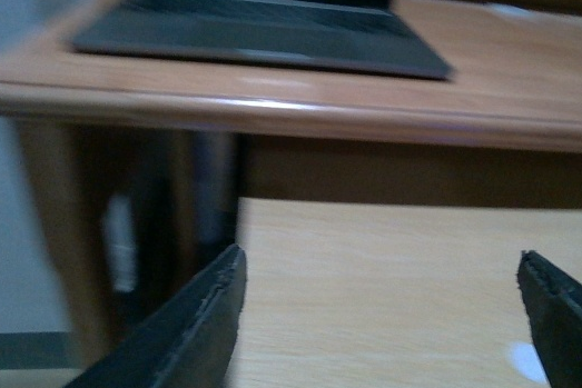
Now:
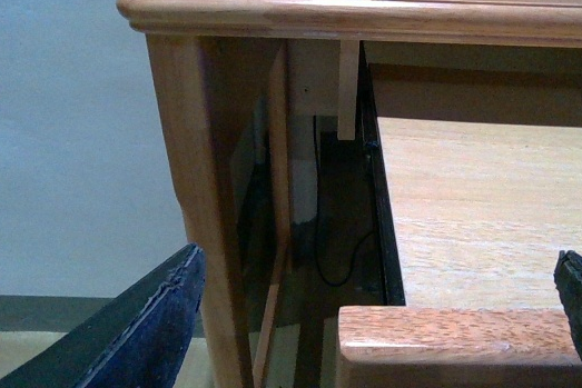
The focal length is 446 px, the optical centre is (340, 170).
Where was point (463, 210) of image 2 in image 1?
[306, 314]
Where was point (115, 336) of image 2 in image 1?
on the gripper
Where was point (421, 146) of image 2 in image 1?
[283, 234]
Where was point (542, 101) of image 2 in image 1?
[406, 177]
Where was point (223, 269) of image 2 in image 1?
[99, 326]
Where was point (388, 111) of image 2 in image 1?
[260, 190]
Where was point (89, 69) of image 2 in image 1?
out of view
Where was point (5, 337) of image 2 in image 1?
out of view
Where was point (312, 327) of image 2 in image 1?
hidden
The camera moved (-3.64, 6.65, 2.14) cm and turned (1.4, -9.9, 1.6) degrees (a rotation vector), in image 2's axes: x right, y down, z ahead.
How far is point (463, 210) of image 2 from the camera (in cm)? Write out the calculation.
Match in image 1: (306, 314)
Lens distortion: small
Corrected for the turn = (306, 314) rotated by (-1.4, 9.9, -1.6) degrees = (388, 326)
Shift in y = 326 − 210 = 116 px
Pixels from centre = 326 − 170 = 156 px
Depth = (focal length × move down − pixels from centre × move ahead) ÷ shift = (446 × 6.65 − 156 × 2.14) ÷ 116 = (2965.9 − 333.84) ÷ 116 = 2632.06 ÷ 116 = 22.7 cm
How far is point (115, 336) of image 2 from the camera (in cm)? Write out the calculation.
Match in image 1: it moves with the camera, so can't triangulate
Depth by eye ≈ 7.0 cm
